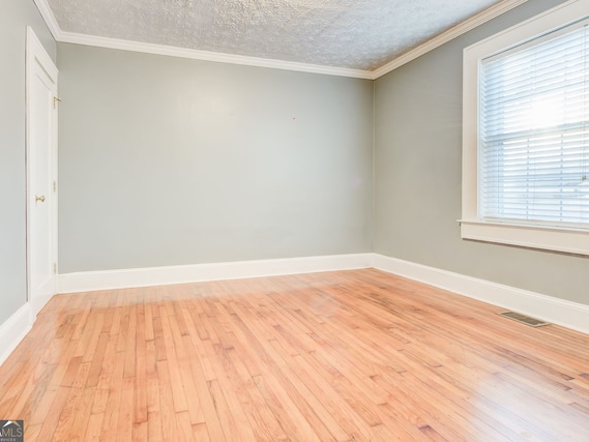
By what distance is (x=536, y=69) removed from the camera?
2963 mm

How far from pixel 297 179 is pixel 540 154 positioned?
103 inches

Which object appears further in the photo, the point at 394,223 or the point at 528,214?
the point at 394,223

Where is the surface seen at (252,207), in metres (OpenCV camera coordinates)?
(-0.53, -0.17, 4.45)

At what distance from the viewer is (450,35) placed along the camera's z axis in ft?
12.1

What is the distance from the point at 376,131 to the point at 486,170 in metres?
1.87

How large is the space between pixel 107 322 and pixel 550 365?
10.1 ft

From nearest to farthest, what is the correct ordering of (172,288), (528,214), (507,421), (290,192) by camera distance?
(507,421), (528,214), (172,288), (290,192)

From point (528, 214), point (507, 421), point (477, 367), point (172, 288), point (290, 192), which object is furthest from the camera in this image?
point (290, 192)

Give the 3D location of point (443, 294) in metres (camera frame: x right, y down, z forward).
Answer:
(1.51, 0.75, 3.66)

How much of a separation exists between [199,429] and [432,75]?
4001 mm

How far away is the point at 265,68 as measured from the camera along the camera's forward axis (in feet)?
14.6

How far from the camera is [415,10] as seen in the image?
3.24m

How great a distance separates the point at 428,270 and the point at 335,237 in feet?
4.28

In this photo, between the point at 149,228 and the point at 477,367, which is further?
the point at 149,228

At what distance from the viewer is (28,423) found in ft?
5.00

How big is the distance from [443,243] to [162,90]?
355 cm

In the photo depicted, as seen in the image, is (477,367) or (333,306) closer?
(477,367)

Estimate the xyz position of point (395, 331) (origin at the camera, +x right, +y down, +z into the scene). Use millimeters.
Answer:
(747, 817, 2657)

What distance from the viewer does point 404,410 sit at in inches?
65.5

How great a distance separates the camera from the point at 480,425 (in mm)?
1558

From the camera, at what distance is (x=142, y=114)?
3934 mm

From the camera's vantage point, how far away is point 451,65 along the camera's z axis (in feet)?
12.2
